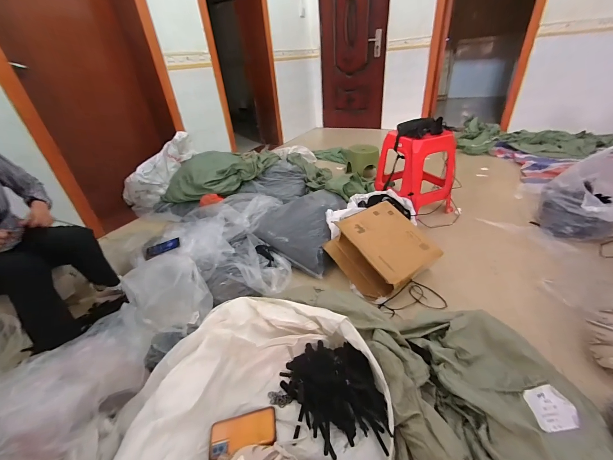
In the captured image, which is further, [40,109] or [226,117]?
[226,117]

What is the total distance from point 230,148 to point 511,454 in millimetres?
2618

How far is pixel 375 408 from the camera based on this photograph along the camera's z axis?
2.125 feet

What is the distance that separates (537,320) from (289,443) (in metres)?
1.046

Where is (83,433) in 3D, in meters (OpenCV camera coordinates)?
(-0.593, 0.539, 0.712)

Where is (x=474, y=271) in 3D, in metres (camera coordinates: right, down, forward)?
(0.797, 0.199, 1.273)

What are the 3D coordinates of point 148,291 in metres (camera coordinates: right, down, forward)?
(-0.597, 0.232, 1.014)

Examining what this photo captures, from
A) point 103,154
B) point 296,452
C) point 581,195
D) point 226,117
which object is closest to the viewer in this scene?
point 296,452

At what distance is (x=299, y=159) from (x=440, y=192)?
1.009 m

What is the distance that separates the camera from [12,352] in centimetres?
101.8

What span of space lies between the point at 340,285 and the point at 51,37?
217.1 cm

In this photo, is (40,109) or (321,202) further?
(40,109)

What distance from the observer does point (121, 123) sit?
6.597ft

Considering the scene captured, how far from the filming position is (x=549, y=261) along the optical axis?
1.232 m

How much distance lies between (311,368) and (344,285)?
0.554 metres

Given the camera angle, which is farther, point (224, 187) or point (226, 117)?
point (226, 117)

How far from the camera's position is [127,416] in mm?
769

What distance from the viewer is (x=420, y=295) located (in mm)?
1147

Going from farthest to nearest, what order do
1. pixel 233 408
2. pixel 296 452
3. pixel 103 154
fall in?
1. pixel 103 154
2. pixel 233 408
3. pixel 296 452

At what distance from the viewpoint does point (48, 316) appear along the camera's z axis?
2.779 feet

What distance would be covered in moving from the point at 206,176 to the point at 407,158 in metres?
1.355

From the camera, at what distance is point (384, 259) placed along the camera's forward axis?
3.760 ft

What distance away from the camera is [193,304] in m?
1.081
